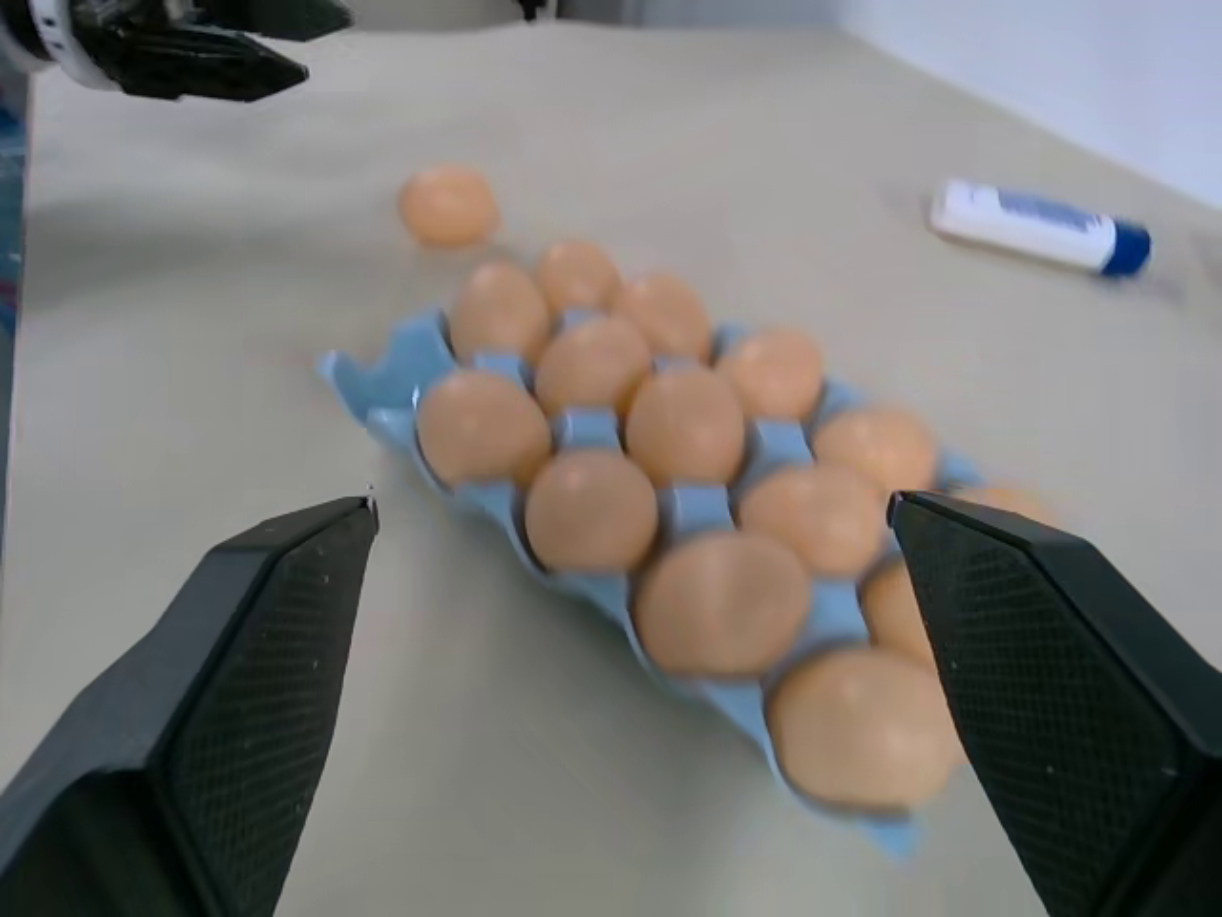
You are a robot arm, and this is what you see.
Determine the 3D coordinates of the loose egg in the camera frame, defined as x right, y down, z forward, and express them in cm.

(-7.6, -12.7, 37.8)

